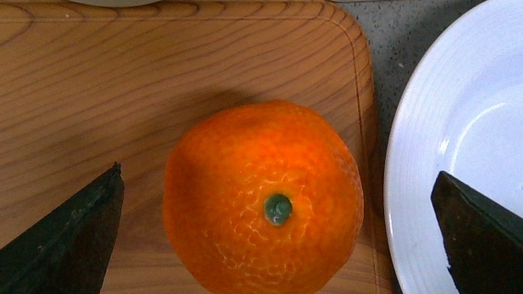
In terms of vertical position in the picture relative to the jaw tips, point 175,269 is further down.
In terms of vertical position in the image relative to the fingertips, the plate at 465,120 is further up.
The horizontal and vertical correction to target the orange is 0.3 cm left and 0.9 cm down.
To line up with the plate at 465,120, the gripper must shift right.
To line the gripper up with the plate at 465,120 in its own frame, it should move 11.6 cm right and 3.8 cm down.
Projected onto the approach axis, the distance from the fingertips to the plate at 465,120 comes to 9.8 cm.
